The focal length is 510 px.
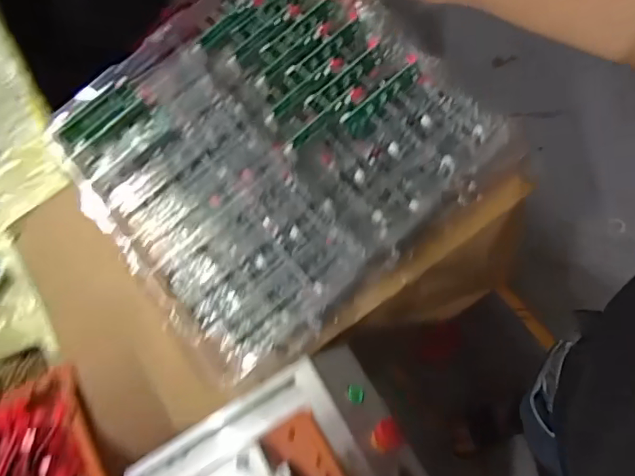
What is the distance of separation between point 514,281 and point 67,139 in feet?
3.910

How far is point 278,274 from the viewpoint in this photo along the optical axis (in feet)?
1.733

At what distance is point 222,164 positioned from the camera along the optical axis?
0.588 meters

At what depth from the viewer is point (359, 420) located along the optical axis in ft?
1.651

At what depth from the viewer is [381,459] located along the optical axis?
481 millimetres

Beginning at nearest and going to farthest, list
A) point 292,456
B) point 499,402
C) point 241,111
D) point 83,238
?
point 292,456 < point 241,111 < point 83,238 < point 499,402

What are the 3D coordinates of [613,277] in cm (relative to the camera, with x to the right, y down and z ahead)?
(84.6, 11.2, 136.6)

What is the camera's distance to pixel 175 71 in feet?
2.031

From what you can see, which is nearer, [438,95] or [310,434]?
[310,434]

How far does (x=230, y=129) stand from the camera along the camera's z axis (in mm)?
598

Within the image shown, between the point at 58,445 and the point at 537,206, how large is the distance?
53.92 inches

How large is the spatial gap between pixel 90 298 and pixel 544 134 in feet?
4.530

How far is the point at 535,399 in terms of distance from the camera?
1.865 ft

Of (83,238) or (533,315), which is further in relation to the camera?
(533,315)

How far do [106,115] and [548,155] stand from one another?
4.487 ft

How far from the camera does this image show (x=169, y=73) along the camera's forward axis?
621 mm

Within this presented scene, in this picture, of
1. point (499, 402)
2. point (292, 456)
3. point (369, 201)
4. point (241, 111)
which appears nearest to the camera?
point (292, 456)

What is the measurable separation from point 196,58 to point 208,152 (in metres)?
0.113

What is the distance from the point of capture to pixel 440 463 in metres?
1.251

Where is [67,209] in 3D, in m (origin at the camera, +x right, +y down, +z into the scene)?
(-0.342, -0.039, 0.760)

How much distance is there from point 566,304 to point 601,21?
3.828 ft

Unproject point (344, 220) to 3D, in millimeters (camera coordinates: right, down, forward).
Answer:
(28, -17, 507)

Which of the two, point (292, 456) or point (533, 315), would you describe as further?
point (533, 315)
